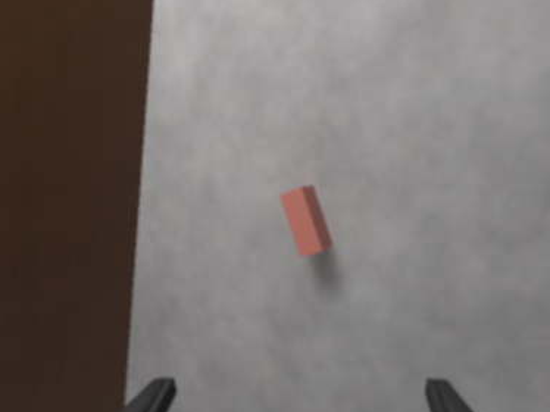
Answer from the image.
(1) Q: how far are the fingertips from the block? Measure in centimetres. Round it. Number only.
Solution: 23
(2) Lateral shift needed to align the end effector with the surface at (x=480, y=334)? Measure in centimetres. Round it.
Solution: right: 14
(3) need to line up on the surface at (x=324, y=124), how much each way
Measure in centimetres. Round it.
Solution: right: 0, then up: 6
